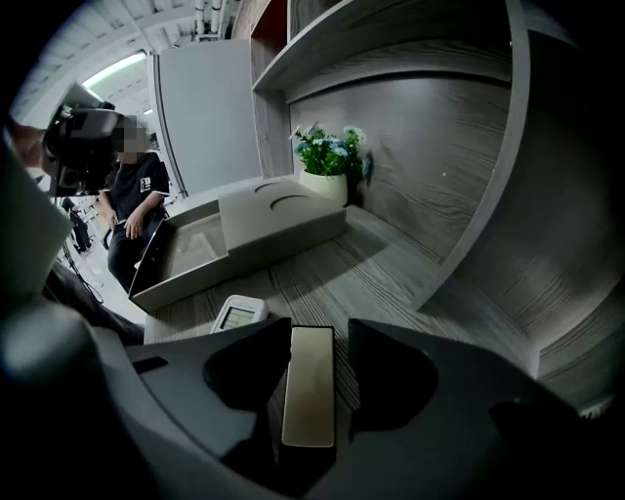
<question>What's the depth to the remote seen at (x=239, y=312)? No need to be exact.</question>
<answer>13 cm</answer>
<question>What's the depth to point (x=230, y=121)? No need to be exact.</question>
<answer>60 cm</answer>
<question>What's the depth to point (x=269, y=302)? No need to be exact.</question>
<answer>17 cm</answer>
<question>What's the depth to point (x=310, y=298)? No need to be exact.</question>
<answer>17 cm</answer>
